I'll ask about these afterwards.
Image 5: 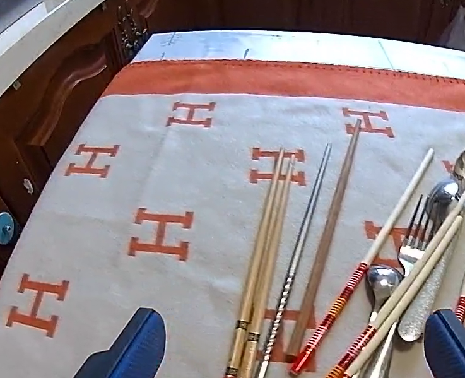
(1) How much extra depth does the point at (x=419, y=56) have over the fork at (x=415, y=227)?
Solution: About 8.0 inches.
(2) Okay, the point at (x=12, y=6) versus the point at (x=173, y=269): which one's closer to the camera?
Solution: The point at (x=173, y=269).
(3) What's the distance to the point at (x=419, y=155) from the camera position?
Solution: About 13.3 inches.
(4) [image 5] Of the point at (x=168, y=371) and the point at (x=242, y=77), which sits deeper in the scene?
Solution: The point at (x=242, y=77).
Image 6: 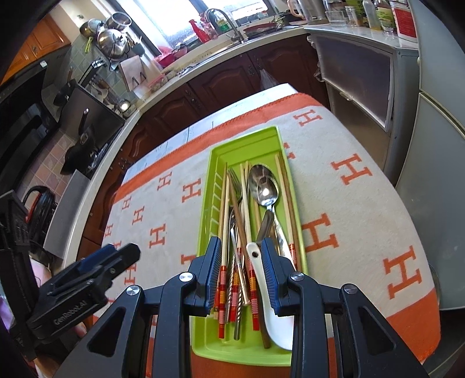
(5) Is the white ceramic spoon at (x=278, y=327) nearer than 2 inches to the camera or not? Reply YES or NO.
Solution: NO.
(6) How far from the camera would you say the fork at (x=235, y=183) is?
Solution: About 10.4 inches.
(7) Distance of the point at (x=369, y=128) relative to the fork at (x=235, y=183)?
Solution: About 27.6 inches.
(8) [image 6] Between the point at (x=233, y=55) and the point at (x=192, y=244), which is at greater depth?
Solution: The point at (x=233, y=55).
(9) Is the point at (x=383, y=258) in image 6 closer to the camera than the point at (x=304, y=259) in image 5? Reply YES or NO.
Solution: YES.
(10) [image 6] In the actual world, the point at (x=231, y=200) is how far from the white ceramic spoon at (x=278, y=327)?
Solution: About 7.0 inches.
